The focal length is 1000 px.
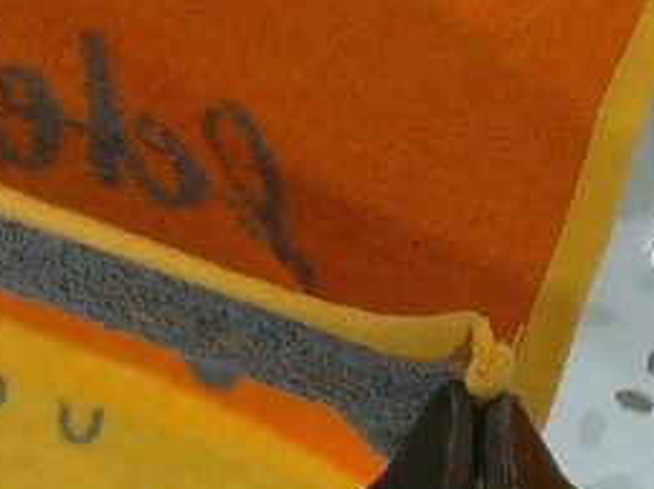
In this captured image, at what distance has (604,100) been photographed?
0.212 meters

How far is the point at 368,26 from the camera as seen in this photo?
0.221 metres

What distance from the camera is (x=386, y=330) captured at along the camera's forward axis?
5.55 inches

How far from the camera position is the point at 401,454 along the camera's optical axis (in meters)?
0.114

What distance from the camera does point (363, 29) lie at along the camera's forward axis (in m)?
0.222

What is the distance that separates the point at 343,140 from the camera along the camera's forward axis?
0.227 m

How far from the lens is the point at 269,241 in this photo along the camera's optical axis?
235 mm

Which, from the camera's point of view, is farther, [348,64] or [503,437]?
[348,64]

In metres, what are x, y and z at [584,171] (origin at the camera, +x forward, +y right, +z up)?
(0.216, 0.057, 0.016)

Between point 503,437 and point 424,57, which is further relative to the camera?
point 424,57

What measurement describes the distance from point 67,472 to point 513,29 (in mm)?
188

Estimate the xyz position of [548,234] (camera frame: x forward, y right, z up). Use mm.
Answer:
(219, 50, 2)

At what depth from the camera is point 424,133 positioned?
0.222m

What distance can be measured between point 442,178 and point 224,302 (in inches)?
3.54

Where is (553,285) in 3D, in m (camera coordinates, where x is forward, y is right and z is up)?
(0.220, 0.051, -0.009)

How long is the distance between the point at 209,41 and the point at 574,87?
0.268ft

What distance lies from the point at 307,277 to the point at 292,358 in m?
0.087

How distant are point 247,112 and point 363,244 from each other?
0.129 ft

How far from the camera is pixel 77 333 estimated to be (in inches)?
11.43
